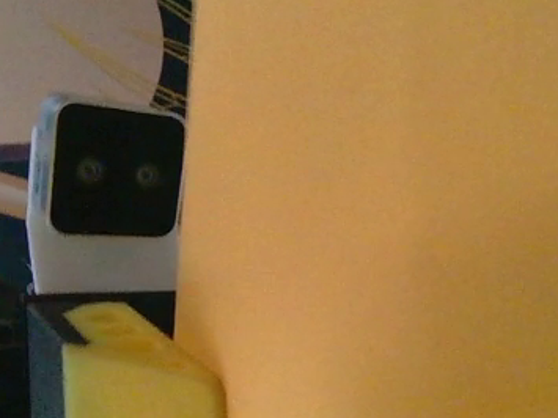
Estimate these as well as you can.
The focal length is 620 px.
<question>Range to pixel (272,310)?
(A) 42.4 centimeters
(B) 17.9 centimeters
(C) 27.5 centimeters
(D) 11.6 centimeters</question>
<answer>D</answer>
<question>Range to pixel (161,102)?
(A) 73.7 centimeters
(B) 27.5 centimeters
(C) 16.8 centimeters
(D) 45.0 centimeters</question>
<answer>A</answer>
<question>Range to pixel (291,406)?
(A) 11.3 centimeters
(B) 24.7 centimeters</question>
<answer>A</answer>
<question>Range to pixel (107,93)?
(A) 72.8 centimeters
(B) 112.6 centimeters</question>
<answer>A</answer>
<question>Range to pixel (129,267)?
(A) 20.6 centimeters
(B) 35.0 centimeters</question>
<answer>A</answer>
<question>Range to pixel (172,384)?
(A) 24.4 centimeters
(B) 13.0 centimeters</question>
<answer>B</answer>
